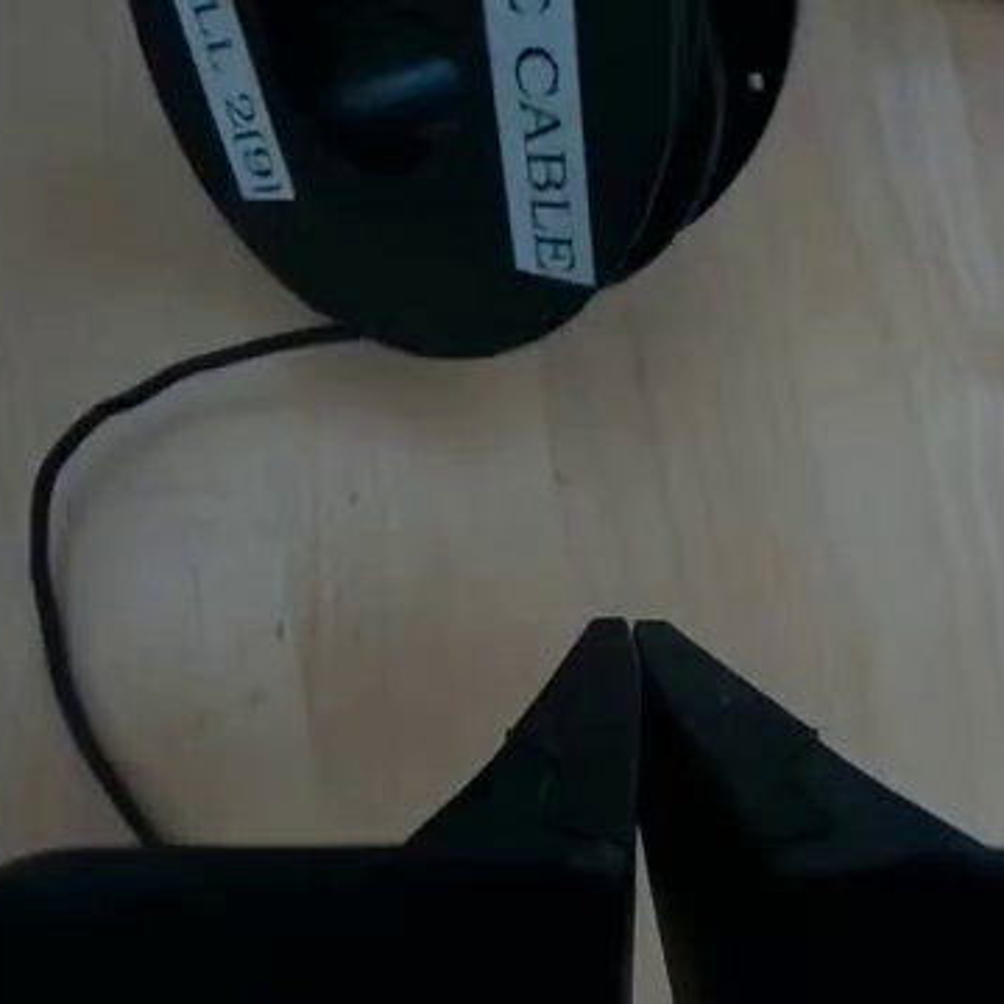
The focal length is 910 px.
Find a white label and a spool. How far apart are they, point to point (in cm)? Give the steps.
White label: pixel (548, 252), depth: about 10.2 cm
Spool: pixel (461, 154), depth: about 9.9 cm
Gap across the image: about 1.4 cm
Depth gap = 10.2 - 9.9 = 0.3 cm
Distance = sqrt(gap across the image^2 + depth gap^2) = sqrt(1.4^2 + 0.3^2) = 1.4 cm
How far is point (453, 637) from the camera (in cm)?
13.7
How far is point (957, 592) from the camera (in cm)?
15.3
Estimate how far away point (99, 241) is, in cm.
13.5
